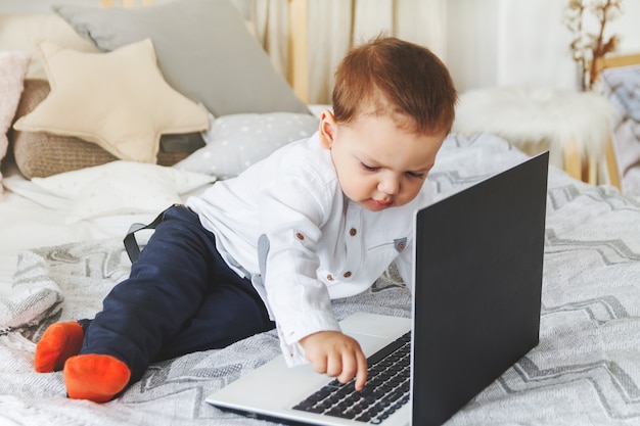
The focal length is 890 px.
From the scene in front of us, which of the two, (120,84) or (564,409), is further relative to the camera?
(120,84)

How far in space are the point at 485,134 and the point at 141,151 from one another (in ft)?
2.88

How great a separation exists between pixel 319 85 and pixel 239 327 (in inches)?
75.1

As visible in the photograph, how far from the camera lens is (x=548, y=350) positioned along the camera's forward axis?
1127mm

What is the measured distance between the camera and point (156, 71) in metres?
2.22

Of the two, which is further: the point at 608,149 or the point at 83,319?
the point at 608,149

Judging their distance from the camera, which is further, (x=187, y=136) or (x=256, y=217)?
(x=187, y=136)

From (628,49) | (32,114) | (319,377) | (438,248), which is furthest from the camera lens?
(628,49)

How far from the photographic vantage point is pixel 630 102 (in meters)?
2.78

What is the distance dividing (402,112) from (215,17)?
1540 millimetres

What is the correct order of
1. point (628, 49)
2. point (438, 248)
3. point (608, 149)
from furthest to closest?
1. point (628, 49)
2. point (608, 149)
3. point (438, 248)

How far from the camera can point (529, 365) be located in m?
1.08

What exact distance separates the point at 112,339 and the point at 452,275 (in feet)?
1.42

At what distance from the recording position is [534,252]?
1.08 meters

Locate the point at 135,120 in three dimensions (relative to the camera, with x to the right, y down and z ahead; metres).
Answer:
(-0.43, -0.22, 2.08)

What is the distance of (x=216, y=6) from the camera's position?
98.7 inches

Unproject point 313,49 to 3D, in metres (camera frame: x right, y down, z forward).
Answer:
(-0.02, -0.56, 3.04)

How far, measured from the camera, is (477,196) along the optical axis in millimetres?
892

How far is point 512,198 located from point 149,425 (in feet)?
1.53

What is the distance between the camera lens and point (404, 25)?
3.15 meters

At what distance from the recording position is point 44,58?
6.91 ft

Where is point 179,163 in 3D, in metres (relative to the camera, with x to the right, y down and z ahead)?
(-0.33, -0.11, 2.07)

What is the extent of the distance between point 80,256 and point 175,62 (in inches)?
33.3
